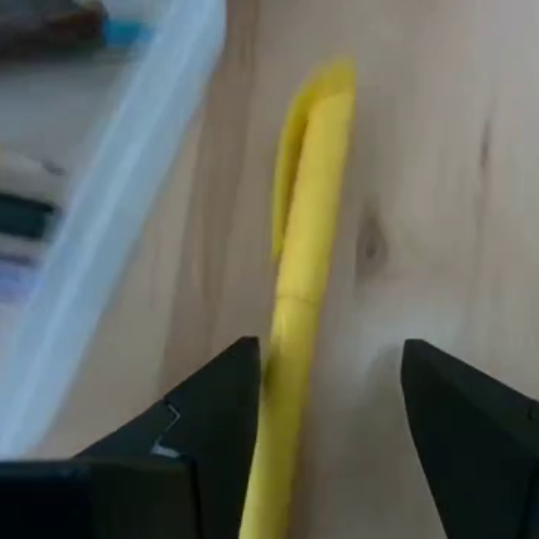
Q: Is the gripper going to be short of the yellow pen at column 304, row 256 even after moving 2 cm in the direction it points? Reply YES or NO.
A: NO.
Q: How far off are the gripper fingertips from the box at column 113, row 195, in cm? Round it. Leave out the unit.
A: 7
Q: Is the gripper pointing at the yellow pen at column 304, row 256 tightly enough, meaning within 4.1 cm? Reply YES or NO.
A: YES.
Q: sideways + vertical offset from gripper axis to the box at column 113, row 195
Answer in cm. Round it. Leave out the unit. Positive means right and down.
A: [-5, -3]
